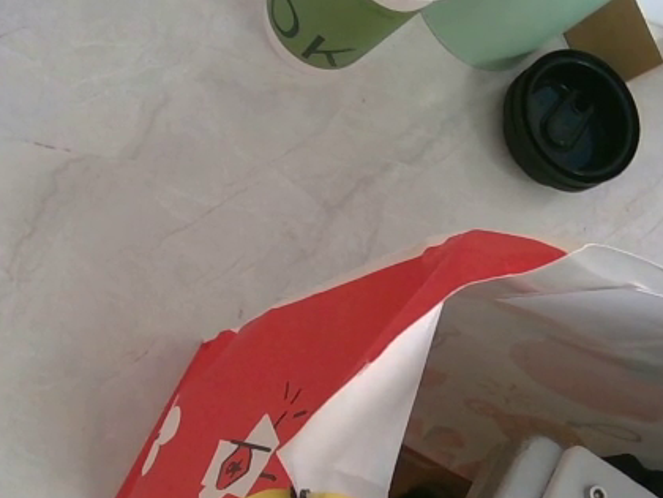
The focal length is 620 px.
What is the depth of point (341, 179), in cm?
36.6
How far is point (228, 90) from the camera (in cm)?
34.6
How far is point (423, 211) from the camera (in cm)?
38.5
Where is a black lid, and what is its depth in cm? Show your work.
Pixel: (570, 117)
Edges: (526, 69), (614, 175)
Span in the image = √((614 − 526)² + (175 − 69)²) = 138 px
True span ≈ 8.8 cm
Depth = focal length × true span / span in the image = 620 × 8.8 / 138 = 39.5 cm
